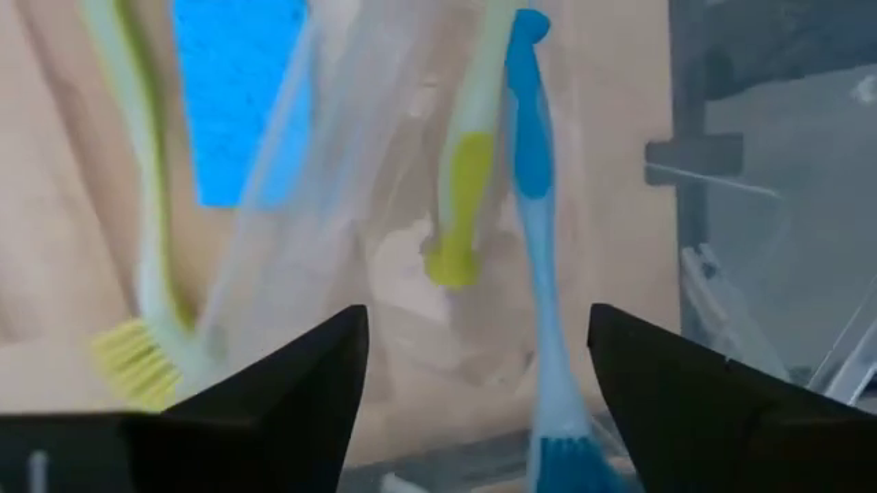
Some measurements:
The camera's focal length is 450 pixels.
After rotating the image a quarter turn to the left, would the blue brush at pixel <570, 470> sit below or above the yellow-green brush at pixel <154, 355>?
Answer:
Above
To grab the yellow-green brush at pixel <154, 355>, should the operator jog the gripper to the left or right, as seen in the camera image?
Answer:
Left
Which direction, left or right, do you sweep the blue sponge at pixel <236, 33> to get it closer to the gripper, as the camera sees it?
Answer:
Right
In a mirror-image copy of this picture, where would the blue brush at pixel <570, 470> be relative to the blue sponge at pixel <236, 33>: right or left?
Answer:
Left
